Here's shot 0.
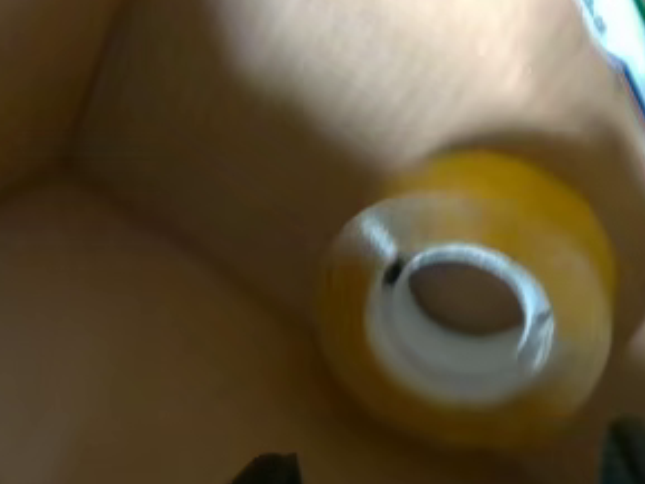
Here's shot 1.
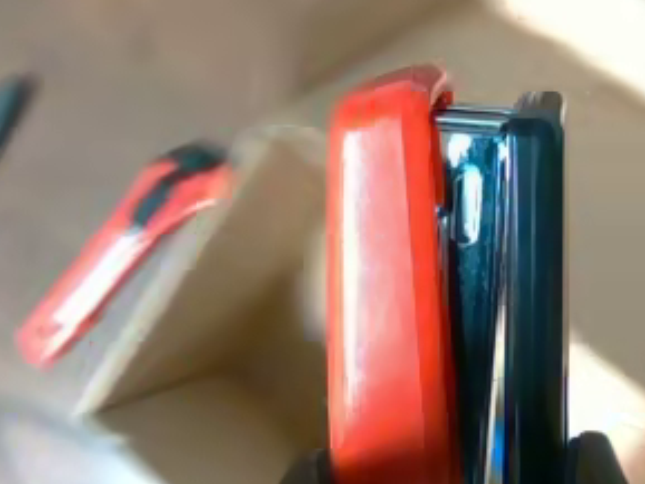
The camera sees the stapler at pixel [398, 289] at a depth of 7.5cm.
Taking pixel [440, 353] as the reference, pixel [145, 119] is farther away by 32.5cm.
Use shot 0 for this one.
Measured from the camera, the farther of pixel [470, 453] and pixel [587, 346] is pixel [470, 453].
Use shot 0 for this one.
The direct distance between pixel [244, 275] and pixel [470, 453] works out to 6.6cm.
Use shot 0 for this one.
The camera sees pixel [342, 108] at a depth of 13.9cm.
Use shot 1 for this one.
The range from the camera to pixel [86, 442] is 41.8cm.
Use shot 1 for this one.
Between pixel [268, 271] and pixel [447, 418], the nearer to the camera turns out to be pixel [447, 418].
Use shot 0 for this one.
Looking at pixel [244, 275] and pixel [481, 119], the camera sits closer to pixel [481, 119].
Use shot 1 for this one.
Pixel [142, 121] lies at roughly 40.0cm from the camera.
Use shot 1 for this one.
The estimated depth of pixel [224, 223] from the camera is 27.9cm.
